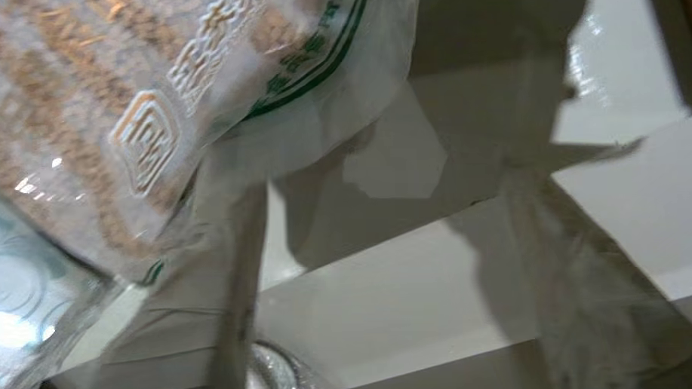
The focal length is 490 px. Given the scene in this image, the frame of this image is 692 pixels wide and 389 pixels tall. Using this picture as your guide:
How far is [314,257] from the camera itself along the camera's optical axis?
0.446m

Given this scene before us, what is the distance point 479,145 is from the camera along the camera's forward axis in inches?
14.18

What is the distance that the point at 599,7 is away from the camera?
0.299 m

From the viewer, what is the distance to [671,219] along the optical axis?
1.164 ft

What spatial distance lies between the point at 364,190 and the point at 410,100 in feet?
0.276

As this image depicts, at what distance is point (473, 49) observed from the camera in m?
0.327

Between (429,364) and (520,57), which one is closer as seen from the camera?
(520,57)

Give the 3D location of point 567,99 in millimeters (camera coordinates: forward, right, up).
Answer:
(330, 149, 64)

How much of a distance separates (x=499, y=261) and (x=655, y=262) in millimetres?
114

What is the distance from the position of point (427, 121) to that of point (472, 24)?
0.241 ft

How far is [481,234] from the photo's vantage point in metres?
0.396

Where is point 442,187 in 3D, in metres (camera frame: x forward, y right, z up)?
(0.384, 0.075, 0.006)

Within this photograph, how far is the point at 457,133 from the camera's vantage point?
1.178ft

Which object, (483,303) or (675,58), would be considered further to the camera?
(483,303)

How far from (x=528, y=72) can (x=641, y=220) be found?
0.469ft

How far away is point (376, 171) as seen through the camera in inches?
15.30

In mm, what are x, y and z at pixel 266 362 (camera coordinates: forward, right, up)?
(496, -82, -171)

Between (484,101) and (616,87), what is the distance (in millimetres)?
84

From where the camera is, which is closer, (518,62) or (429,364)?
(518,62)

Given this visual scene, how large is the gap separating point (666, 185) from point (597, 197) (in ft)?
0.147

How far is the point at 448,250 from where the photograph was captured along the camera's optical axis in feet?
1.349
